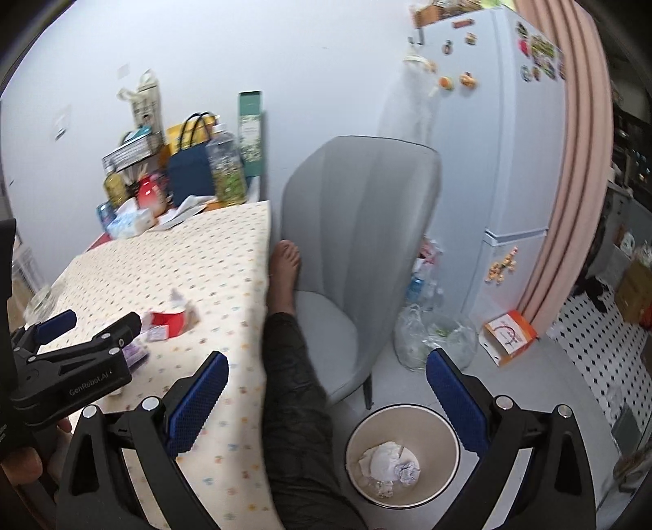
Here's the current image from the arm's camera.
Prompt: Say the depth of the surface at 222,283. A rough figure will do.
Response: 35 cm

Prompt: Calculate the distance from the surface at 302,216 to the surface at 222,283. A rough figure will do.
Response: 40 cm

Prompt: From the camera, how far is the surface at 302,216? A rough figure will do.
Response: 70 cm

